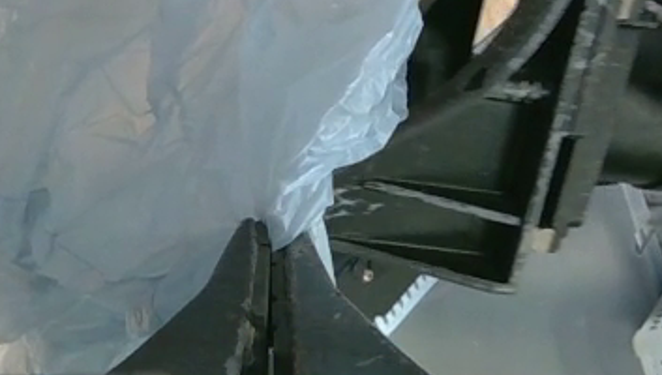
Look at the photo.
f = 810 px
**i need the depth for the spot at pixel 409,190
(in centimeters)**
About 24.6 cm

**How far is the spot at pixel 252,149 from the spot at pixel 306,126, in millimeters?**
About 11 mm

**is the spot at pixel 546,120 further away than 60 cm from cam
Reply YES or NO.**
NO

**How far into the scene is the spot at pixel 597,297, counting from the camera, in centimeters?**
About 83.1 cm

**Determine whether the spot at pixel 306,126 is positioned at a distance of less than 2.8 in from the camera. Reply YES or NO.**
NO

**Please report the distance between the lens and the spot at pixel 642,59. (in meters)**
About 0.258 m

